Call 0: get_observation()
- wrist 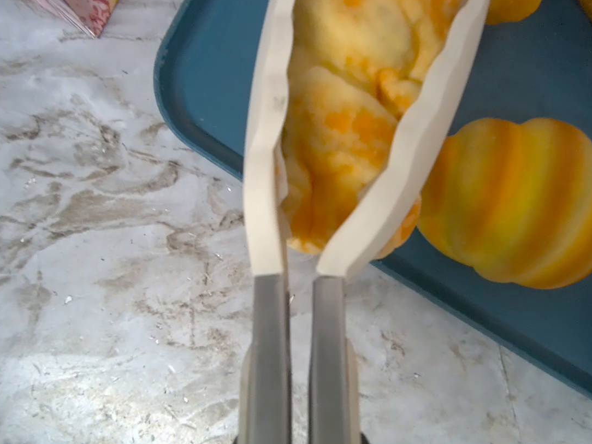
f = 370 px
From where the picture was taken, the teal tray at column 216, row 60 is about 0.192 m away.
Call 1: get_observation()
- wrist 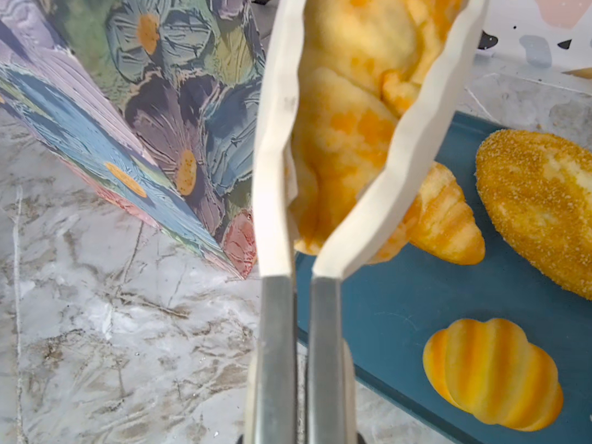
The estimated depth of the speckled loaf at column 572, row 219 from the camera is 0.268 m.
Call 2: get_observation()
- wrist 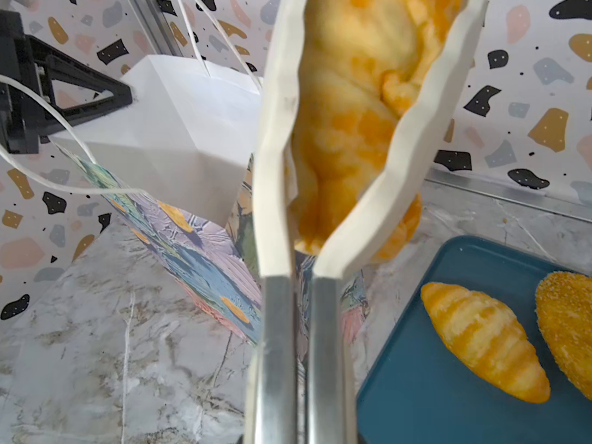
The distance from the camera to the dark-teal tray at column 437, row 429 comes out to 0.335 m.
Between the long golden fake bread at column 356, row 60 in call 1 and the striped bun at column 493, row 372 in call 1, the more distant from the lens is the striped bun.
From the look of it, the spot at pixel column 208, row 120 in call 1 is 0.248 m from the camera.
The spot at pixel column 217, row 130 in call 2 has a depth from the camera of 0.379 m.
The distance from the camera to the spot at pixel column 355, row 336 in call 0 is 0.188 m.
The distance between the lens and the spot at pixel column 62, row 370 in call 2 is 0.490 m.
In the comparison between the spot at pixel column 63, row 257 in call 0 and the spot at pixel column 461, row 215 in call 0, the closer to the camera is the spot at pixel column 461, row 215 in call 0.
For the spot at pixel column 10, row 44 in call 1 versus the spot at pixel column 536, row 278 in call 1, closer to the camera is the spot at pixel column 10, row 44 in call 1.
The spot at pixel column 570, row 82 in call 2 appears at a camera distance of 0.393 m.
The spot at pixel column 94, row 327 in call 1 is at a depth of 0.356 m.
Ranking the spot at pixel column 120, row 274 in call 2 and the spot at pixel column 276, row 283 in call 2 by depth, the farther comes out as the spot at pixel column 120, row 274 in call 2.
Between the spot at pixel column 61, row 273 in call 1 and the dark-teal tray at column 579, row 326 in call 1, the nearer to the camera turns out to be the dark-teal tray at column 579, row 326 in call 1.
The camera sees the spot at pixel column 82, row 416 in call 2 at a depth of 0.441 m.
